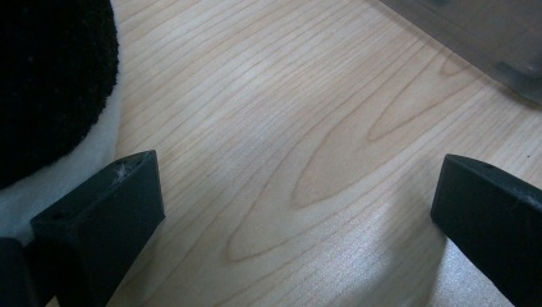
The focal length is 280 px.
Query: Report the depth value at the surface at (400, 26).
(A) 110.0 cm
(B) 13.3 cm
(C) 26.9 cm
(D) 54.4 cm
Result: (B) 13.3 cm
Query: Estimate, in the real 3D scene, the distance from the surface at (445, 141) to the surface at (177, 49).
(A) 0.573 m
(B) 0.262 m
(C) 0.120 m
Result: (C) 0.120 m
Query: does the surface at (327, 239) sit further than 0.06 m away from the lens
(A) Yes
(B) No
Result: (A) Yes
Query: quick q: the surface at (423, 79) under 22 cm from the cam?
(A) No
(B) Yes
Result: (B) Yes
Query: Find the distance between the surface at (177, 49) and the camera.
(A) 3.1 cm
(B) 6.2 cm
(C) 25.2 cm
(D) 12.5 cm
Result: (D) 12.5 cm
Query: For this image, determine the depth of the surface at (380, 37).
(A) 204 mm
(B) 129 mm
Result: (B) 129 mm
